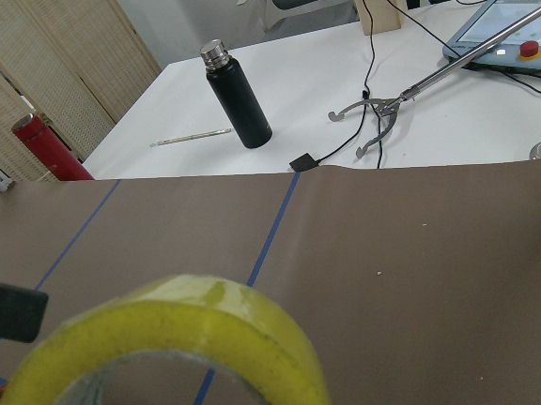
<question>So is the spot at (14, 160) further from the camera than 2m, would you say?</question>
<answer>No</answer>
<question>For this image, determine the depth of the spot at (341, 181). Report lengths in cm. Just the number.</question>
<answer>60.0</answer>
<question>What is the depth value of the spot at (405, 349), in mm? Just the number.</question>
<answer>406</answer>
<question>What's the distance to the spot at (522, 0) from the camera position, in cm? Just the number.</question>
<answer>87.6</answer>
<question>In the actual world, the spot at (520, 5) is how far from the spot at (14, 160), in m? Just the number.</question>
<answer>1.511</answer>
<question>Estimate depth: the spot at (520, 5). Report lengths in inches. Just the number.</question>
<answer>34.2</answer>
